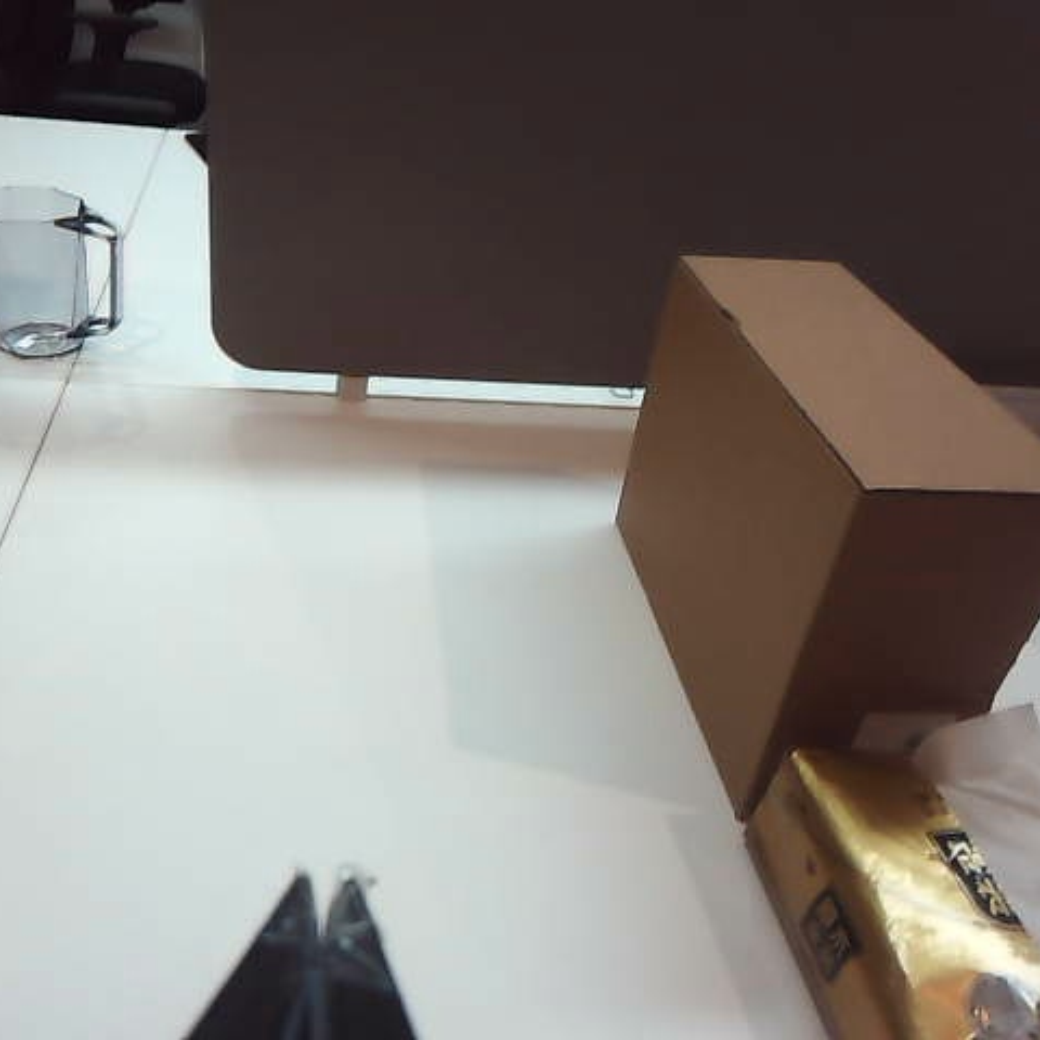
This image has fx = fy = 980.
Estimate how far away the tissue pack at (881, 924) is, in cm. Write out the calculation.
True size ≈ 7.6 cm
Endpoints: (800, 968), (986, 869)
Size in the image = sqrt((986 - 800)^2 + (968 - 869)^2) = 211 px
Depth = focal length * true size / size in the image = 980 * 7.6 / 211 = 35.3 cm
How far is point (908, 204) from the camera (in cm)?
66.7
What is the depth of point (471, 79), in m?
0.594
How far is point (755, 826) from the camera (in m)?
0.415
